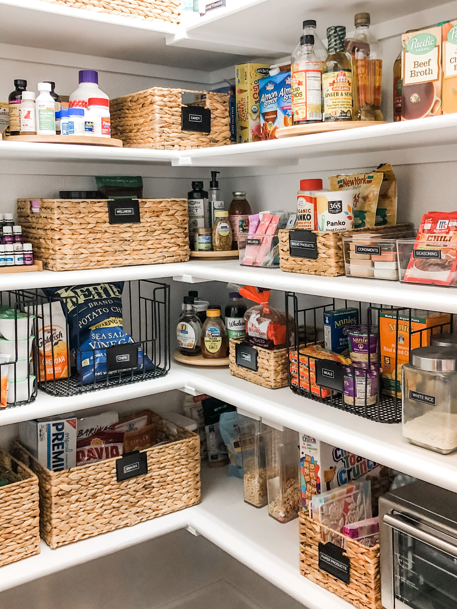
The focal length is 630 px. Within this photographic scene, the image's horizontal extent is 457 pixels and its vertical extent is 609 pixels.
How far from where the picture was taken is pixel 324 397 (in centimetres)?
171

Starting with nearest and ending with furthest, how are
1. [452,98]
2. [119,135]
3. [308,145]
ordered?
[452,98] → [308,145] → [119,135]

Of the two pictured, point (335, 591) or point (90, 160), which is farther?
point (90, 160)

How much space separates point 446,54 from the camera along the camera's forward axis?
4.10ft

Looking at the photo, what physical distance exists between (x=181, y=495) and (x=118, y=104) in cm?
126

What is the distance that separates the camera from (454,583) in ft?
4.31

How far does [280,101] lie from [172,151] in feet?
1.15

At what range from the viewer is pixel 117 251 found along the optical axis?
190cm

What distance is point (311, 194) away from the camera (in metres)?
1.66

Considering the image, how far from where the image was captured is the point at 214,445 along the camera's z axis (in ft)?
7.60

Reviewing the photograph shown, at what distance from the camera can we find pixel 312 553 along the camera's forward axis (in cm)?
158

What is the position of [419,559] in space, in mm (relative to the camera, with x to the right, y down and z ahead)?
(411, 549, 1367)

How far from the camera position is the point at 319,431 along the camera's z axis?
1522mm

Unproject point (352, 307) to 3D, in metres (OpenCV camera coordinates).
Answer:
(0.37, 0.01, 1.87)

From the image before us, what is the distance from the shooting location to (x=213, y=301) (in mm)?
2480

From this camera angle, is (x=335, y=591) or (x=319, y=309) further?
(x=319, y=309)

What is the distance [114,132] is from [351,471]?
1.29m

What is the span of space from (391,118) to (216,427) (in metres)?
1.24

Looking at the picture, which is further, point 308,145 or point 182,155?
point 182,155

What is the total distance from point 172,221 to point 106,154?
342 mm

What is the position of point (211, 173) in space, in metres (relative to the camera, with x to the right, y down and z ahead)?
(-0.06, -0.47, 2.25)

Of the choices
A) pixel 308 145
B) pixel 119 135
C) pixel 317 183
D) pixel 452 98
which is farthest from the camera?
pixel 119 135

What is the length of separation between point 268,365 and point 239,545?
51 cm
